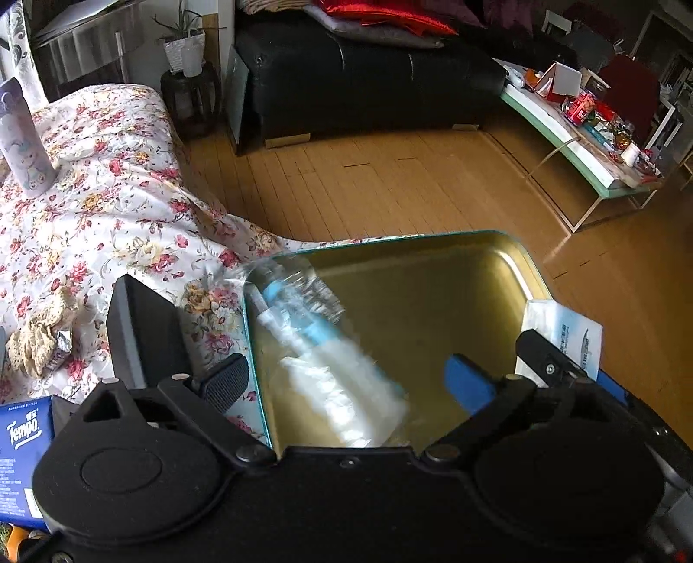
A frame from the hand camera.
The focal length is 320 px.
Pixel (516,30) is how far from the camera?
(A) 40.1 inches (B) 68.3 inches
B
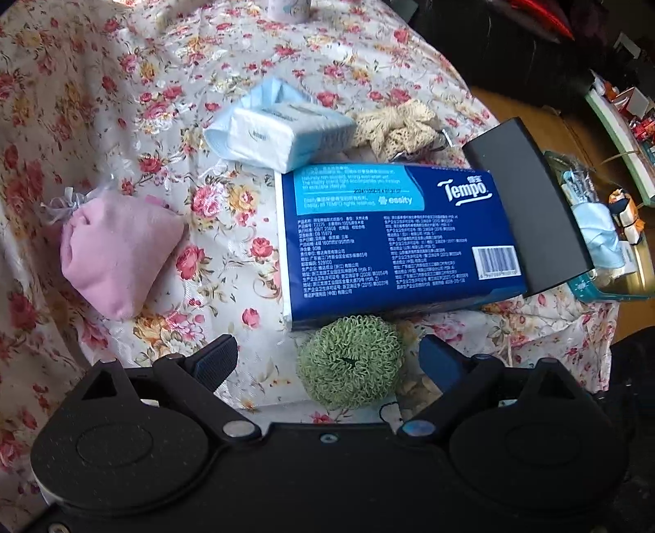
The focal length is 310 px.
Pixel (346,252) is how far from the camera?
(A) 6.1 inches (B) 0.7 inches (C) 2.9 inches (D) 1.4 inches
A
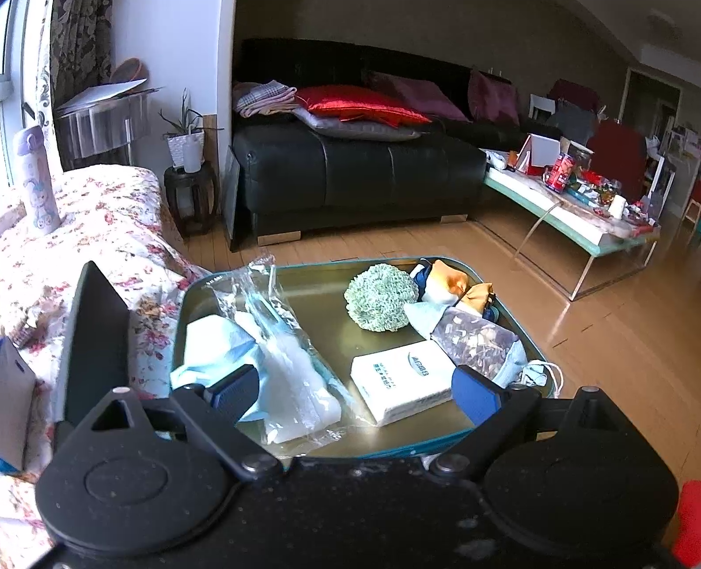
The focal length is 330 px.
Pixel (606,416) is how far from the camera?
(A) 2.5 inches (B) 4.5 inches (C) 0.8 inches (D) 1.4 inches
A
